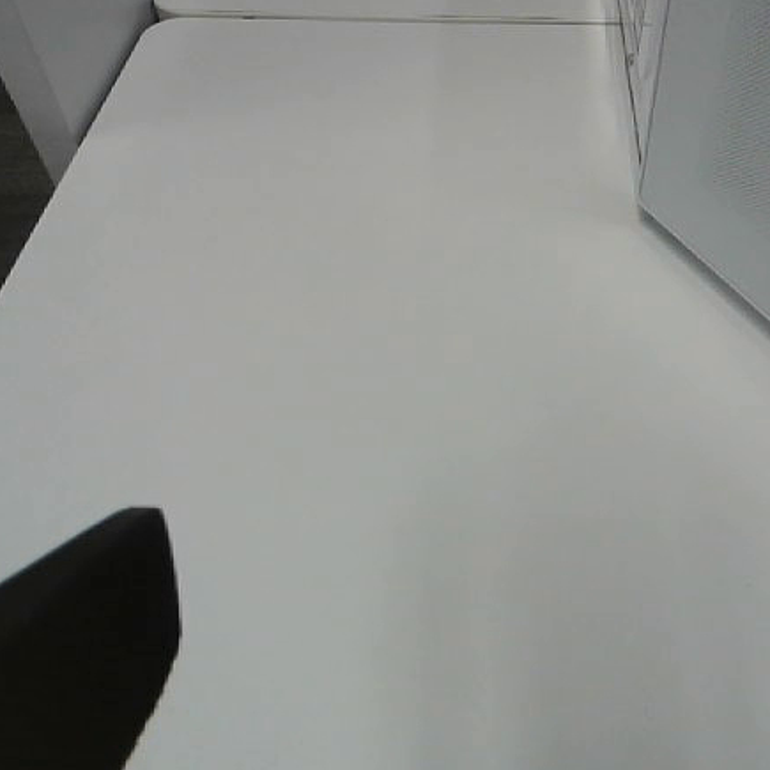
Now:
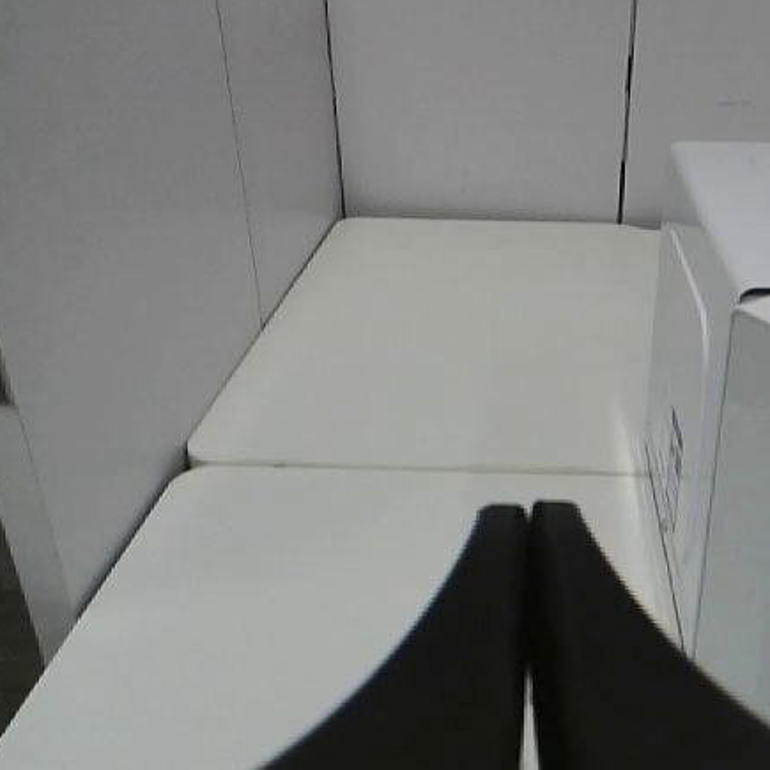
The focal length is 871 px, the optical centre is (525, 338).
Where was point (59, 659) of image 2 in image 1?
[69, 175]
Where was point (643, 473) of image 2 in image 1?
[614, 21]
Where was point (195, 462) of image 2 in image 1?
[164, 14]
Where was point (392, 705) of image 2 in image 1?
on the gripper
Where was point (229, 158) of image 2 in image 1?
out of view
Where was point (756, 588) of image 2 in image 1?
[706, 72]
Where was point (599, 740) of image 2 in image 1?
on the gripper
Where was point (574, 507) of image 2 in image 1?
on the gripper
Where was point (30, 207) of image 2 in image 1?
out of view
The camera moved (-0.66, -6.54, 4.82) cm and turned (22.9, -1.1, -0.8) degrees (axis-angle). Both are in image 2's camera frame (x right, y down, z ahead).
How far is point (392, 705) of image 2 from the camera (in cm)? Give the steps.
Same point in image 1: it moves with the camera, so can't triangulate
Estimated depth ≈ 7.2 cm
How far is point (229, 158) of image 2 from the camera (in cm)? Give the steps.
Same point in image 1: out of view, so can't triangulate
Estimated depth ≈ 76.7 cm
